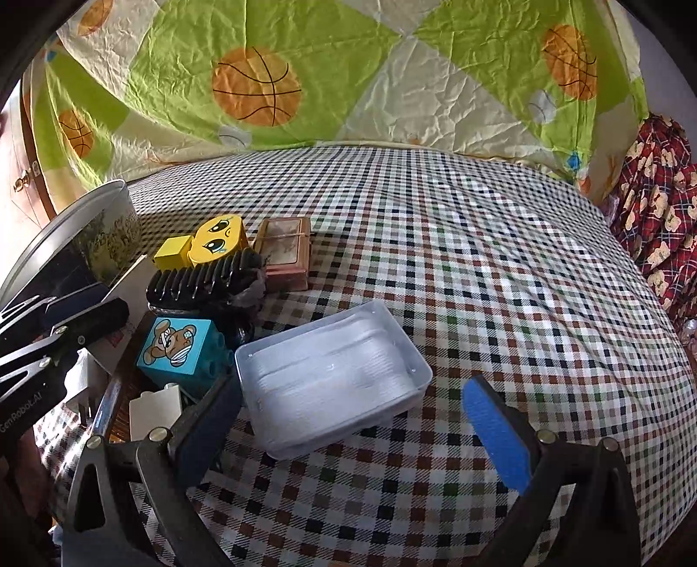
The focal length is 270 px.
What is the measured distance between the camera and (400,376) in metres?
0.111

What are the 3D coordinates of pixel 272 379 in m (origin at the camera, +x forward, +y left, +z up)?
(0.112, 0.035, -0.035)

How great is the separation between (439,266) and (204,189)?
1.074ft

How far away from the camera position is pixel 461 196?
10.95 inches

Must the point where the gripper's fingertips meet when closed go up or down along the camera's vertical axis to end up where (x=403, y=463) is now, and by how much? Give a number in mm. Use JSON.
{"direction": "down", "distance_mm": 36}

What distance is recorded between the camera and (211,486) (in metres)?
0.089

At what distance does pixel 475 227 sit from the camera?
23.2cm

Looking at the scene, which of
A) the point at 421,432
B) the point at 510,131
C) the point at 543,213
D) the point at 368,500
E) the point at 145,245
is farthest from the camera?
the point at 510,131

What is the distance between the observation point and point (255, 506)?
86mm

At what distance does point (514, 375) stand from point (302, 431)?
117mm

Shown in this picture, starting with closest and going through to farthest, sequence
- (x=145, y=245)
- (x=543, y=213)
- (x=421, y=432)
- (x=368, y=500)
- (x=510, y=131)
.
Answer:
(x=368, y=500) < (x=421, y=432) < (x=145, y=245) < (x=543, y=213) < (x=510, y=131)

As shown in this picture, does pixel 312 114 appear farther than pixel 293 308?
Yes

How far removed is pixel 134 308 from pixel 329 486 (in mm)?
150

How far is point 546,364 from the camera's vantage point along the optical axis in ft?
0.427

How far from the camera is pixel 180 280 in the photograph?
0.125 metres

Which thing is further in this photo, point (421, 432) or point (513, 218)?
point (513, 218)

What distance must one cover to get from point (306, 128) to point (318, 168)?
118mm

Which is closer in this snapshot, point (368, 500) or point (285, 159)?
point (368, 500)

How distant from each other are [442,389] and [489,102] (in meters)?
0.443

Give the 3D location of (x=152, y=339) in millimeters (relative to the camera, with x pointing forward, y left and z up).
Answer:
(108, 102, -20)

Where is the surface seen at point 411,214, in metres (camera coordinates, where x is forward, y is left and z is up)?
(0.239, -0.056, 0.081)

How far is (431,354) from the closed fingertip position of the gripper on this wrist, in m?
0.045

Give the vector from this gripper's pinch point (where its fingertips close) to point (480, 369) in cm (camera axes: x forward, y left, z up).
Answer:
(0.3, -7.0, -0.1)

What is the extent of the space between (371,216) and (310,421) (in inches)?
7.54

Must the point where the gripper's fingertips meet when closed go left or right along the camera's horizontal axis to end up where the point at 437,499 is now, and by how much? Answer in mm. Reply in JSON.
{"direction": "right", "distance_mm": 36}

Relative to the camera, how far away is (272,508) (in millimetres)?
86

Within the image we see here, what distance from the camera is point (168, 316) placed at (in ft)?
0.397
